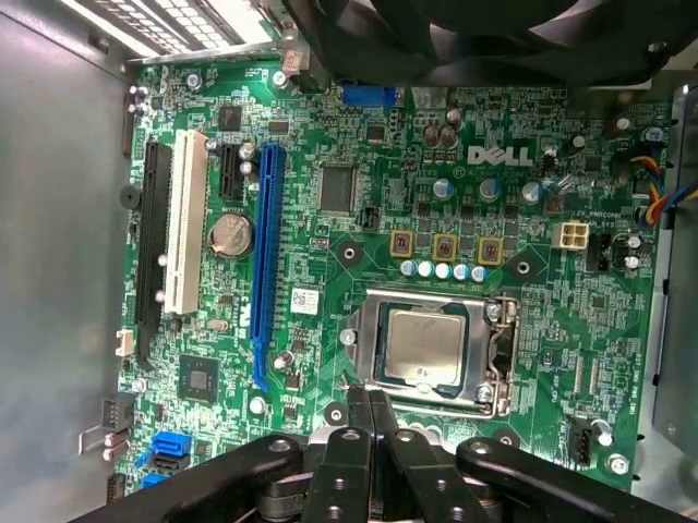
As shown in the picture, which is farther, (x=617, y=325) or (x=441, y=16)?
(x=617, y=325)

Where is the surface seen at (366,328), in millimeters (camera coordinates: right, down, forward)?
(9, 26, 194)

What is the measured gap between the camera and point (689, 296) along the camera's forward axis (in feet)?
0.533

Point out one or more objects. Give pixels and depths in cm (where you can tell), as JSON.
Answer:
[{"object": "dark fan", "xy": [470, 38]}, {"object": "green motherboard", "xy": [327, 295], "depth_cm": 20.1}, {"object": "cpu", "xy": [423, 341], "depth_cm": 18.6}]

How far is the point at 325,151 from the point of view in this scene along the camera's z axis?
20.0cm

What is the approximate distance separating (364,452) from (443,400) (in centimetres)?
9.1

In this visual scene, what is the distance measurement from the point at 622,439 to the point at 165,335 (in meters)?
0.214

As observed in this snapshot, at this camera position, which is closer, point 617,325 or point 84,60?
point 617,325

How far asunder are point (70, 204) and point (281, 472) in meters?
0.168

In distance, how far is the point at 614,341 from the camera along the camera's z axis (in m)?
0.175

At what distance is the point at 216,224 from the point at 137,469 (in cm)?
13.7

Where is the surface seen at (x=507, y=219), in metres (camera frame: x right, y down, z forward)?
(0.068, -0.021, 0.183)

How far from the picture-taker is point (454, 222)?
0.188 meters

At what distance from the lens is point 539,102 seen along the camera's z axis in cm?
17.9

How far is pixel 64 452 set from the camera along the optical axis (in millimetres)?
204

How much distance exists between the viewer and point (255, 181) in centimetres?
20.7

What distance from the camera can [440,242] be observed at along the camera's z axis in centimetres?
18.5
